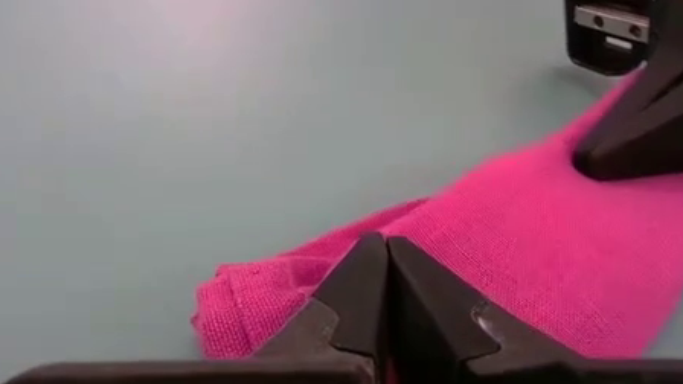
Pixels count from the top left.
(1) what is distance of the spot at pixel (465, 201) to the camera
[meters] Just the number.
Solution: 0.151
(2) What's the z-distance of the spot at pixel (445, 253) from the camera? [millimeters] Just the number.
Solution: 139
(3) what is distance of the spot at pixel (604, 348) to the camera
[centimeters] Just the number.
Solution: 13.2
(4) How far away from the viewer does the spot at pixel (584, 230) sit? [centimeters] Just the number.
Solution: 15.6
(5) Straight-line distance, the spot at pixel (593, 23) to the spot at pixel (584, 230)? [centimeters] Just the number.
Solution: 9.8
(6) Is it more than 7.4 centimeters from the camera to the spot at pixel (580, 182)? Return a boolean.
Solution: True
